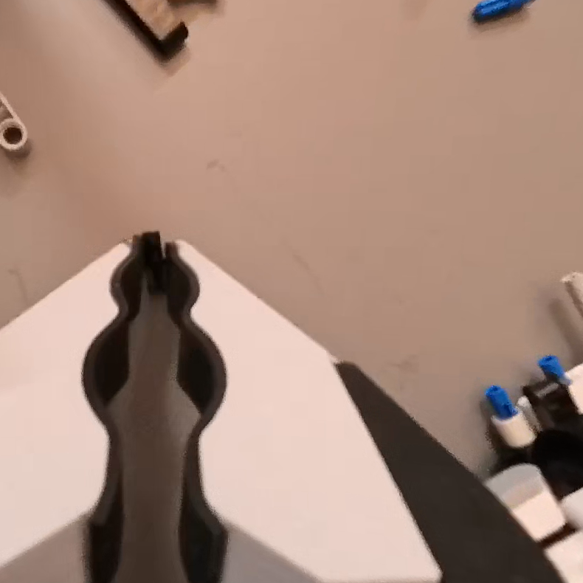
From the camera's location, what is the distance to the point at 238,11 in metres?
0.160

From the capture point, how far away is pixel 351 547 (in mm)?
70

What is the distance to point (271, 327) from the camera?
104 millimetres

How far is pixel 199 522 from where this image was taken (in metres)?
0.071

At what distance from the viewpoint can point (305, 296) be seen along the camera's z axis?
0.550 ft

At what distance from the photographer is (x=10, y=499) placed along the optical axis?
0.065 metres

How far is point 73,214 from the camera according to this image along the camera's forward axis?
14.8 cm

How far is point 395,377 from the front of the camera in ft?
0.576

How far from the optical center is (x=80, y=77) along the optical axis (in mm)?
148

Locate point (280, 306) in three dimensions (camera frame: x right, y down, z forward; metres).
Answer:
(-0.005, 0.004, 0.166)
